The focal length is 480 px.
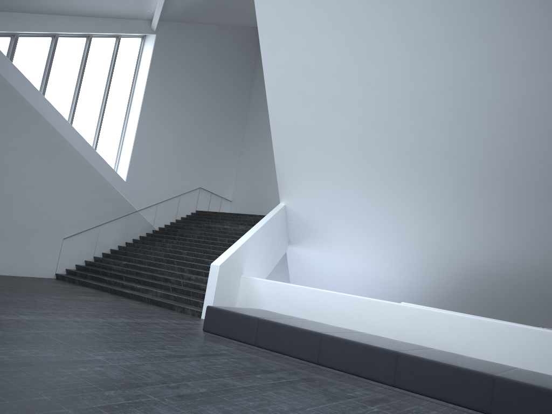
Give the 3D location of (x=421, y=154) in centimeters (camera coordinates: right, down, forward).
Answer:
(341, -122, 1123)

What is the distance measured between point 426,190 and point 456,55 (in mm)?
3706

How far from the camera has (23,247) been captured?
13.9 metres

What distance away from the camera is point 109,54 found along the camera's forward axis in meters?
17.1

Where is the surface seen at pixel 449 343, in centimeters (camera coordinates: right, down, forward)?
(338, 266, 931)

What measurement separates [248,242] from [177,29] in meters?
11.1

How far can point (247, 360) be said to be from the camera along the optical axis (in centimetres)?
690

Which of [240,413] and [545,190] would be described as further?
[545,190]

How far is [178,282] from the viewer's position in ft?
43.5

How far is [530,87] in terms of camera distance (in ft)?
28.0

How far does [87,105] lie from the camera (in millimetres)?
16428

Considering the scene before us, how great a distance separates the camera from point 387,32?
32.1 ft

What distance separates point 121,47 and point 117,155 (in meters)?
3.96

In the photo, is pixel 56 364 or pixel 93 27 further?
pixel 93 27

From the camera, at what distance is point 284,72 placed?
12611 millimetres

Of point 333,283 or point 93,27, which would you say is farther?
point 333,283

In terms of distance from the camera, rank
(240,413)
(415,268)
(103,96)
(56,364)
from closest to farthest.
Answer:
(240,413), (56,364), (415,268), (103,96)

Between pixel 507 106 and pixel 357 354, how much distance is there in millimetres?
5752

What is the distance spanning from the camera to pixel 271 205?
78.6ft

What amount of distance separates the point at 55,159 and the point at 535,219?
1318cm

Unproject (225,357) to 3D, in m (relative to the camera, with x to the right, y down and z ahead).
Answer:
(-0.73, 2.15, 6.86)

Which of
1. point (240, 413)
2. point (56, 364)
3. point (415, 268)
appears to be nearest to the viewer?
point (240, 413)

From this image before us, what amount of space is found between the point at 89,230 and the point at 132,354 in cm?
1124
